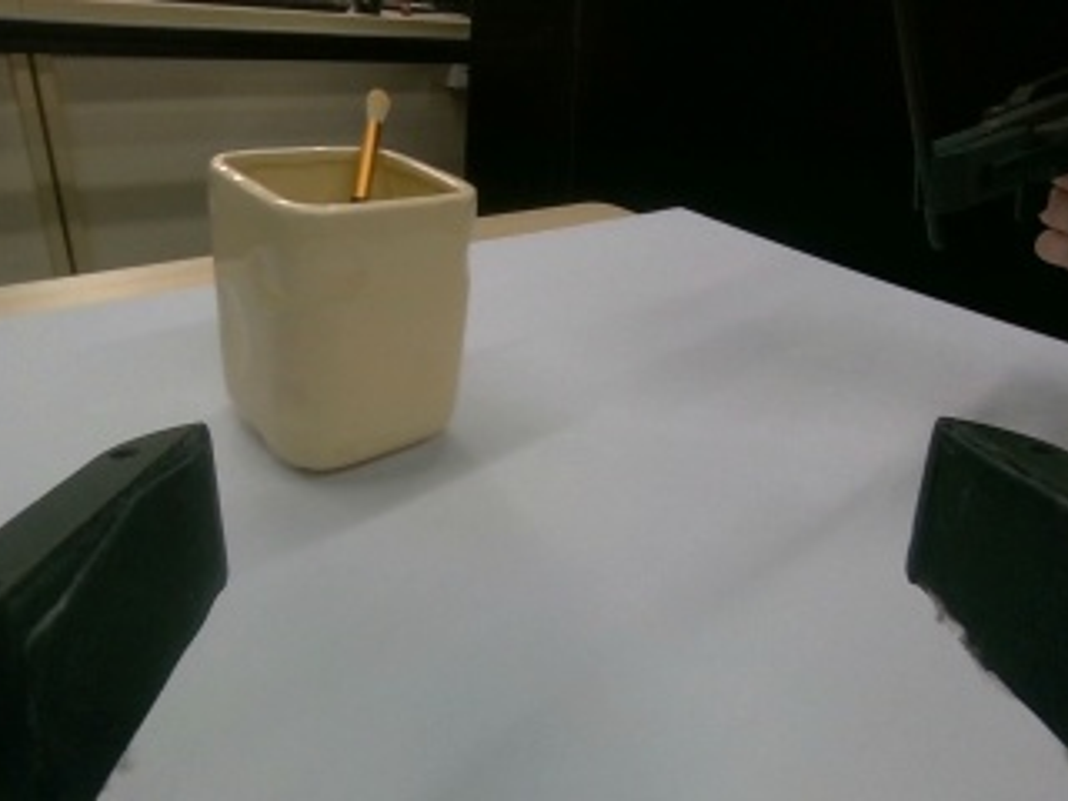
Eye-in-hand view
Laying a cloth over one half of the frame, left or right, which half leaves the cup seen at (x=342, y=302) covered?
Answer:
left
With the camera turning rightward, would whatever is at the centre of the current view leave the shot later or earlier than the cup seen at (x=342, y=302)?
Answer:
later
